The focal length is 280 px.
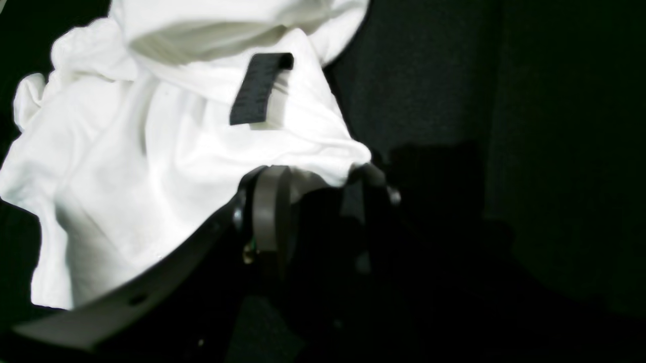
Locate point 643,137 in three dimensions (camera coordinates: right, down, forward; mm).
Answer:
(132, -18, 112)

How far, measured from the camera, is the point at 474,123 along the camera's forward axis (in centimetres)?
13.1

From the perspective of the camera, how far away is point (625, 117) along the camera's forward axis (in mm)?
115

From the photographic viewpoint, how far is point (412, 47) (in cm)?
14.7

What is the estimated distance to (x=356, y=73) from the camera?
6.02 inches

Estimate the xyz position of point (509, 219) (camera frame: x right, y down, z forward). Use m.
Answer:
(0.081, 0.016, 0.119)

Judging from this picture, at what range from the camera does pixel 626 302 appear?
0.338ft

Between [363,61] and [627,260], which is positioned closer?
[627,260]

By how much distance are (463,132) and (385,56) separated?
5.9 centimetres

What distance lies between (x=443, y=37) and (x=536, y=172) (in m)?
0.08

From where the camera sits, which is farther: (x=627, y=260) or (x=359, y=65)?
(x=359, y=65)

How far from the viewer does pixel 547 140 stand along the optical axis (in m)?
0.12

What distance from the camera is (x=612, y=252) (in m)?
0.11

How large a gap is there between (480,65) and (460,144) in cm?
4.2

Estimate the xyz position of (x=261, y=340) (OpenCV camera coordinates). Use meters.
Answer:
(-0.032, 0.080, 0.139)

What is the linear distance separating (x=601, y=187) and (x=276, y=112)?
13.7cm

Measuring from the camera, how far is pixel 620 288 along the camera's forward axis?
0.343 feet

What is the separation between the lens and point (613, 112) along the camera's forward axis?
11.6 centimetres

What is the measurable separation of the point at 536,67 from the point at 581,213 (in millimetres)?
69

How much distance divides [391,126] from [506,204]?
0.06 m
